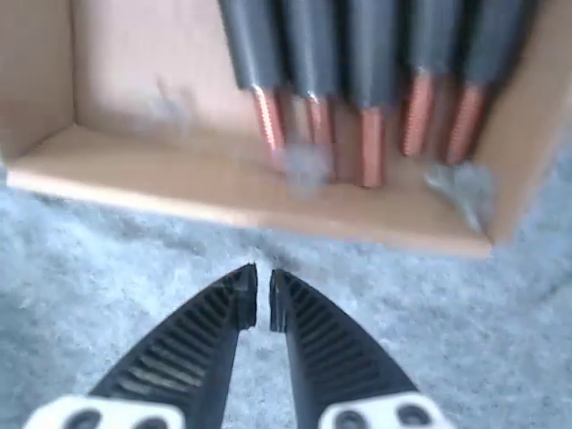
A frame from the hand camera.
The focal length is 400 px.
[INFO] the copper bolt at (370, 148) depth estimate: 0.144 m.
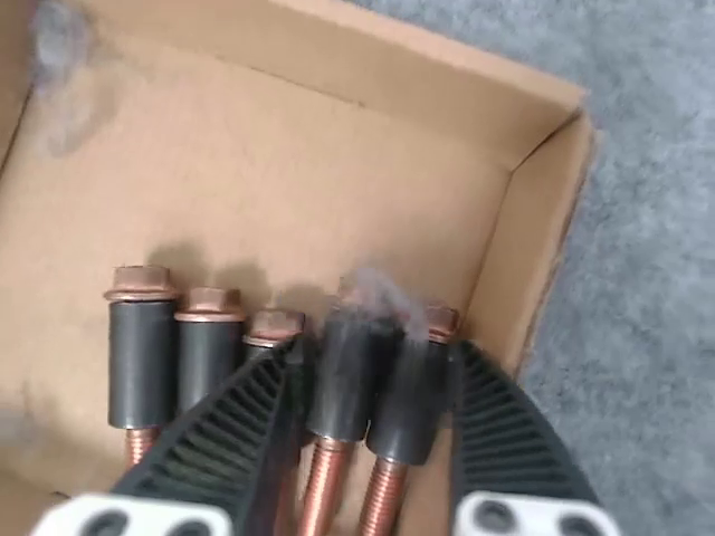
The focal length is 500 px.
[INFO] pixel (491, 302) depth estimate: 0.138 m.
